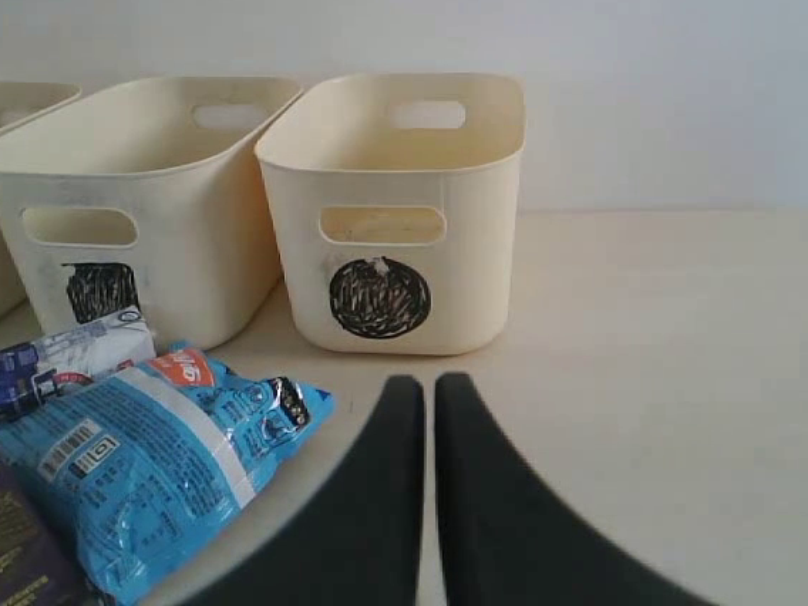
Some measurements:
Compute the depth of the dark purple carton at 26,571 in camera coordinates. ~29.9cm
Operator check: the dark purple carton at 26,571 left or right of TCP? left
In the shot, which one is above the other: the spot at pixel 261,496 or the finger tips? the finger tips
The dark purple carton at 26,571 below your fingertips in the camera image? yes
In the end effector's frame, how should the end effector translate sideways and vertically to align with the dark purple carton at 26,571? left 17.1cm, then down 16.6cm
